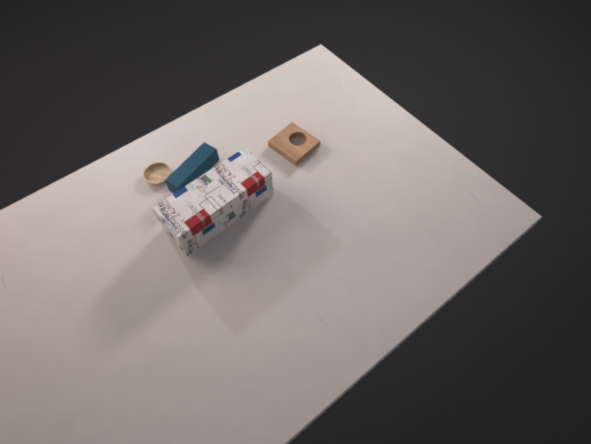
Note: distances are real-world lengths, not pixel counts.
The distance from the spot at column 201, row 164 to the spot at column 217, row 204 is 12.3cm.
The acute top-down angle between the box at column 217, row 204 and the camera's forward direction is 48 deg.
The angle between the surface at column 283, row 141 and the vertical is 90 deg.
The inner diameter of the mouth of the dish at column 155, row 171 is 4.8cm.
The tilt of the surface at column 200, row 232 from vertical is 0 deg.
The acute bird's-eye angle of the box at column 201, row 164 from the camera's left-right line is 56 deg.
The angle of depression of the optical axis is 59 deg.
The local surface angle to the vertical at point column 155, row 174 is 90 deg.
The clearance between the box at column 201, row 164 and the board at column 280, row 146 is 9.9cm.
